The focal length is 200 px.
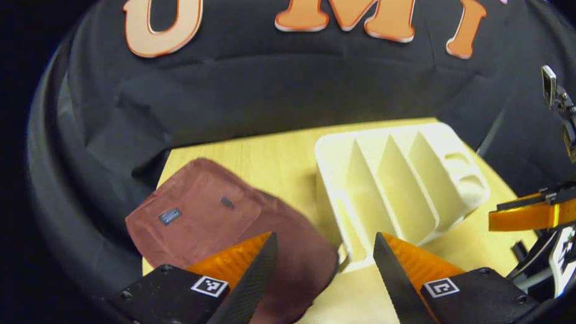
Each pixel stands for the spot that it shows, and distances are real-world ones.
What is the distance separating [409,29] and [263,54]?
0.394 metres

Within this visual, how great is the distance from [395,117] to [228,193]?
0.675 m

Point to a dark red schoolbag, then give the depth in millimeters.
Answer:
[217,224], 338 millimeters

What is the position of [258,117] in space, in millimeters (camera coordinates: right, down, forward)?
(-92, -149, 575)

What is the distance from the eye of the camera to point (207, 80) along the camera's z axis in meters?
0.427

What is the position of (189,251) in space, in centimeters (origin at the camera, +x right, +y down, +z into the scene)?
(-18.6, 17.9, 29.8)

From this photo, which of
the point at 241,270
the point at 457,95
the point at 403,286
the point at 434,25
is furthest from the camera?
the point at 457,95

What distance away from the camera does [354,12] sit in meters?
0.323

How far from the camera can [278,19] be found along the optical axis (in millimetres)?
325

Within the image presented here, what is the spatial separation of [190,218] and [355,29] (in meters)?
0.598

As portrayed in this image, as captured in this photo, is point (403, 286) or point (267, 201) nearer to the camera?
point (403, 286)

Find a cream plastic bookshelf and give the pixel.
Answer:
(398,180)

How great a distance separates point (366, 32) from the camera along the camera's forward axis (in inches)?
14.67

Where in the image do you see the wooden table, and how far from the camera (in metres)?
(273, 155), 0.569 metres

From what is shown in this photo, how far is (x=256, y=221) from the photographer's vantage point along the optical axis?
1.122ft

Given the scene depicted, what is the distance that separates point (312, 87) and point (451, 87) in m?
0.542

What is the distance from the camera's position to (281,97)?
20.69 inches

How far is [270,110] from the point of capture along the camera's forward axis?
0.561m

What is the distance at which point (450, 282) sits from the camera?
1.92 inches

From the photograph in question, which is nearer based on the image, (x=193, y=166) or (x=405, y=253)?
(x=405, y=253)
